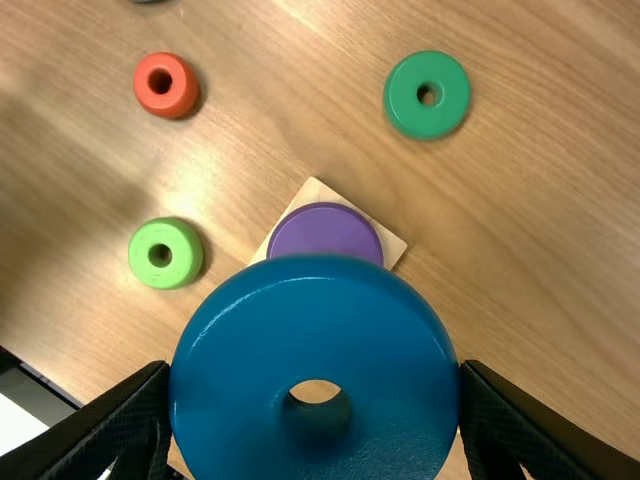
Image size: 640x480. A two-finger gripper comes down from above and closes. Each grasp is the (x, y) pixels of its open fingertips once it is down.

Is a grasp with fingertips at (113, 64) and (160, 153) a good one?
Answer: No

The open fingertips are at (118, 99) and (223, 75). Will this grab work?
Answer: Yes

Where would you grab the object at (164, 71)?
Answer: [[148, 128], [194, 49]]

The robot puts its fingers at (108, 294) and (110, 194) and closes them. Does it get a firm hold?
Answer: No

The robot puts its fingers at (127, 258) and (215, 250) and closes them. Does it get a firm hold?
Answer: Yes

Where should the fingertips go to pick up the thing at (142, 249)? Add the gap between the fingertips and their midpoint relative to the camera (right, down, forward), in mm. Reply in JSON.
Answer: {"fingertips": [[153, 205], [189, 298]], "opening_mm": 75, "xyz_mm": [-107, 8, 292]}

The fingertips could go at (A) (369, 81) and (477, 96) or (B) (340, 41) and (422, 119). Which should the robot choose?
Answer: A

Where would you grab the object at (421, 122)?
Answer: [[382, 60], [462, 140]]

